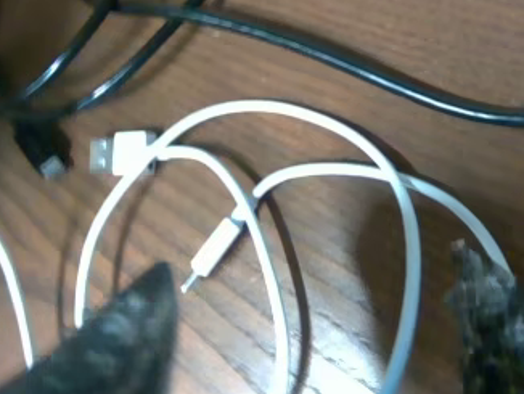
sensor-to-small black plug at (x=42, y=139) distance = 19 centimeters.
